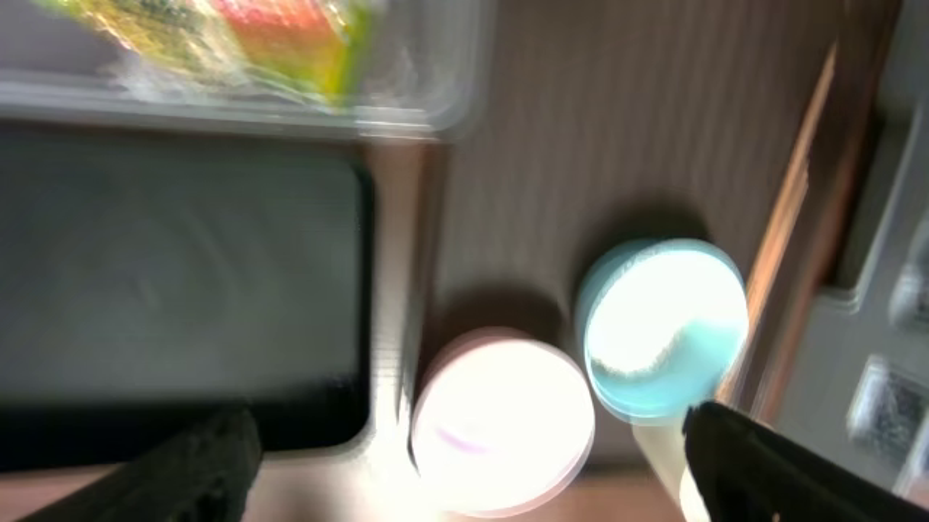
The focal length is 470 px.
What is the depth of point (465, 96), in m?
0.287
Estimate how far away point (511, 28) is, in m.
0.281
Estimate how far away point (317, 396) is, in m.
0.320
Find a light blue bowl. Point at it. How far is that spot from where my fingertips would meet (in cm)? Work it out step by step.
Where the fingertips would meet: pixel (463, 428), depth ≈ 9.5 cm
Light blue bowl: pixel (685, 273), depth ≈ 33.5 cm
Forward = object depth − fingertip depth = 33.5 − 9.5 = 24.0 cm
Right of the fingertips ≈ 15.6 cm
Down from the fingertips ≈ -2.6 cm
Straight-line distance = √(forward² + right² + down²) = √(24.0² + 15.6² + (-2.6)²) = 28.7 cm
